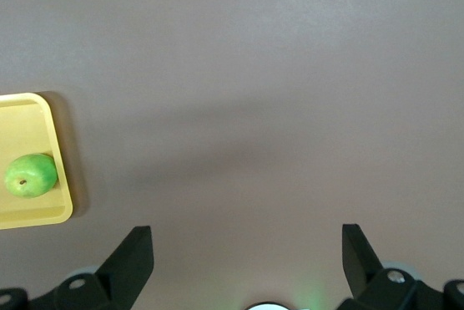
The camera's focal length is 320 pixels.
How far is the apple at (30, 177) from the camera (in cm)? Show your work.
True size: about 7.8 cm
Edges: (25, 156), (35, 196)
Apparent size = sqrt((35 - 25)^2 + (196 - 156)^2) = 41 px
Distance = focal length * true size / apparent size = 320 * 7.8 / 41 = 60.9 cm
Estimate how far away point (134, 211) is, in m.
0.670
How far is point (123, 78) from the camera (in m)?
0.615
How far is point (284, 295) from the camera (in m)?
0.706
